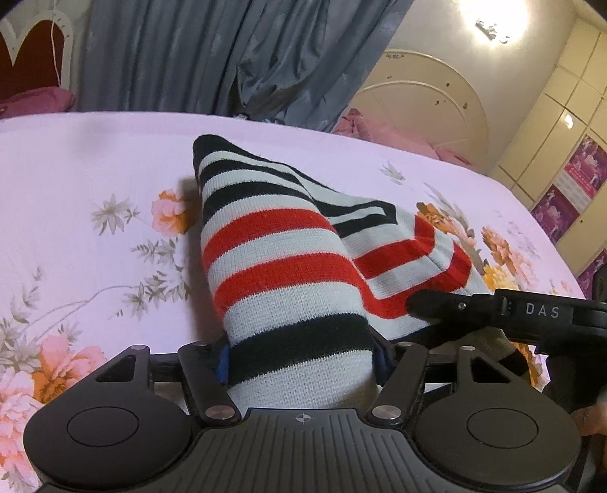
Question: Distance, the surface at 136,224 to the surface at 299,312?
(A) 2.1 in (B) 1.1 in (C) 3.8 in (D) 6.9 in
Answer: (D) 6.9 in

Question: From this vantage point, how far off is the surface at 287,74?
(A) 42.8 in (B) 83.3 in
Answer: (A) 42.8 in

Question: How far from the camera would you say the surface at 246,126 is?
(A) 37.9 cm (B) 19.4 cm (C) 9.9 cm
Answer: (A) 37.9 cm

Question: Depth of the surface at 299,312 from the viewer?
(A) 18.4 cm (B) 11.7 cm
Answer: (B) 11.7 cm

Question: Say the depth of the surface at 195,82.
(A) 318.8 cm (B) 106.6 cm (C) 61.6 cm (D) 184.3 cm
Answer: (B) 106.6 cm

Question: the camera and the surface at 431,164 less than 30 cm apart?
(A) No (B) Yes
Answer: (A) No

